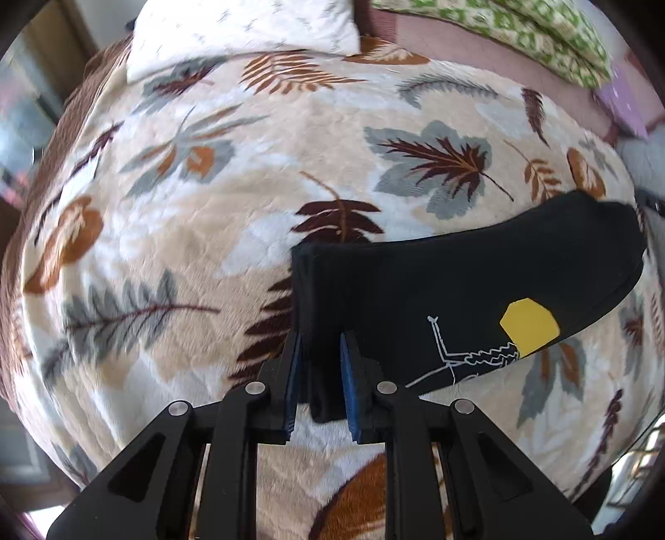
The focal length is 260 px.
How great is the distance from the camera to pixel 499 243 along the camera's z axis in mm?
159

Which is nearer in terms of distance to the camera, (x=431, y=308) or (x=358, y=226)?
(x=431, y=308)

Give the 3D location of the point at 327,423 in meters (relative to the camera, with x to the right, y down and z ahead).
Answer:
(0.005, 0.086, 0.127)

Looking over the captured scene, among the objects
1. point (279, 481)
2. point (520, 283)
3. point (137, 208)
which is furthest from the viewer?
point (137, 208)

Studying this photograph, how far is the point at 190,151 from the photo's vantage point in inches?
8.26

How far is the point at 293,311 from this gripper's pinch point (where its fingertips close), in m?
0.027

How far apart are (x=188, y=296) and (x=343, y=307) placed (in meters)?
0.104

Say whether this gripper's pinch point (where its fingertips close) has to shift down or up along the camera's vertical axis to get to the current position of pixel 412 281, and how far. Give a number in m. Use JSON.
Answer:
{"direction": "up", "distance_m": 0.029}

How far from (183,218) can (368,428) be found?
0.186 m

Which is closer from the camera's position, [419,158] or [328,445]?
[328,445]

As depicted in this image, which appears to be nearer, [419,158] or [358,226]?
[358,226]

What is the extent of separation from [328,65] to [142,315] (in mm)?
371

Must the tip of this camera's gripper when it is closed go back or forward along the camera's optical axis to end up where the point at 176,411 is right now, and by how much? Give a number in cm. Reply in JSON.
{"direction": "back", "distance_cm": 7.0}

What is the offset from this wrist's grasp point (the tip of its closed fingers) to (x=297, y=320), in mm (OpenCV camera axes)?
(-12, -8, 11)

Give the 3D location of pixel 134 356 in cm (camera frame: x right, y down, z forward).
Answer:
(-13.1, 5.9, 13.9)

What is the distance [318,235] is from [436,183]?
11.6cm

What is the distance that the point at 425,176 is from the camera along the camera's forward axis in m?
0.199

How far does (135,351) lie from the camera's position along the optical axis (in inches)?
5.53

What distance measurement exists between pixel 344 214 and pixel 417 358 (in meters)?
0.109

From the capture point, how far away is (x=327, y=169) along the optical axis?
7.76 inches

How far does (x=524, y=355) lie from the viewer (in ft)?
0.425

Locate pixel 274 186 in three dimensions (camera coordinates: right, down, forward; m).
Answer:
(-0.035, -0.066, 0.186)

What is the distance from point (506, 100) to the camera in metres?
0.267

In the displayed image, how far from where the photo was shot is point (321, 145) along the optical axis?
20.8 cm

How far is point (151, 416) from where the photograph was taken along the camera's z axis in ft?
0.405

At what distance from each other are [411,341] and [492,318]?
0.064 m

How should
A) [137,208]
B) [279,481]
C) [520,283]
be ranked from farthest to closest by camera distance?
[137,208]
[520,283]
[279,481]
